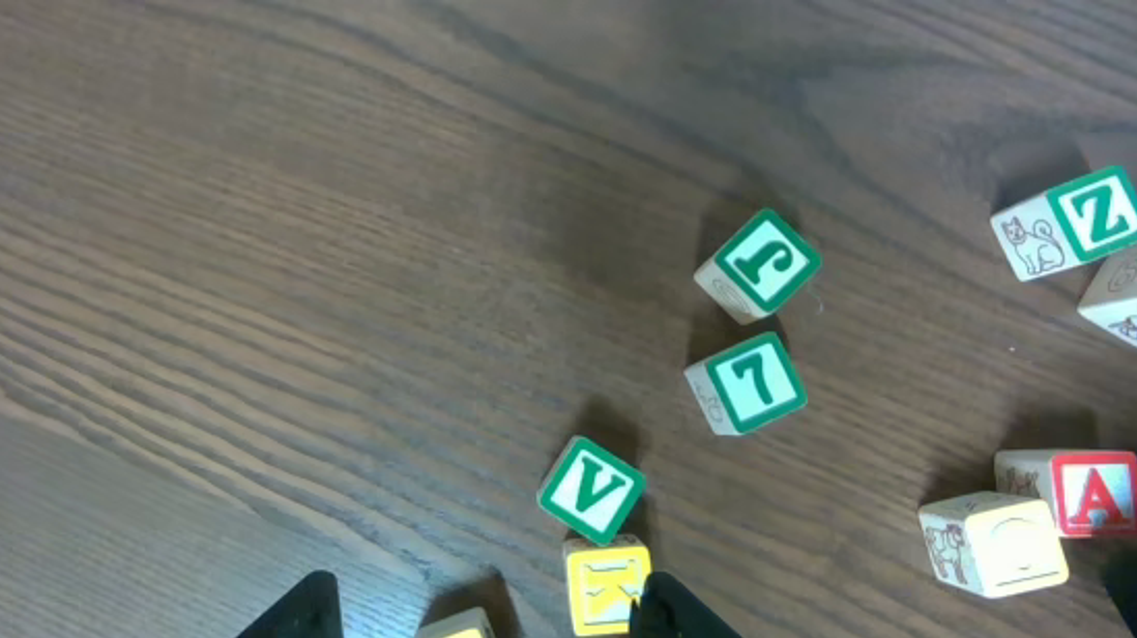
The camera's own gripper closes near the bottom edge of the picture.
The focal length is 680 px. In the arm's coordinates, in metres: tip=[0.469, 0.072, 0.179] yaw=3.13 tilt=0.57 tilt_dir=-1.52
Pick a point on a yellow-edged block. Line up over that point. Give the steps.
Yellow-edged block: pixel (607, 568)
Spot straight below the gripper: (495, 506)
Offset right in the image ≈ 0.042 m
Offset up in the image ≈ -0.020 m
Image right, in the arm's axes = (cos(yaw), sin(yaw)) = (cos(3.13), sin(3.13)) = (-1.000, 0.012)
Image up, in the arm's axes = (-sin(yaw), cos(yaw)) = (-0.012, -1.000)
Move = offset right × image right + offset up × image up = 0.042 × (-1.000, 0.012) + (-0.020) × (-0.012, -1.000) = (-0.042, 0.021) m
Goal = tip + move = (0.469, 0.072) + (-0.042, 0.021) = (0.427, 0.093) m
Distance to move = √((-0.042)² + 0.021²) = 0.047 m
Lined up before the move (within 0.02 m)? 0.047 ≥ 0.02, so no
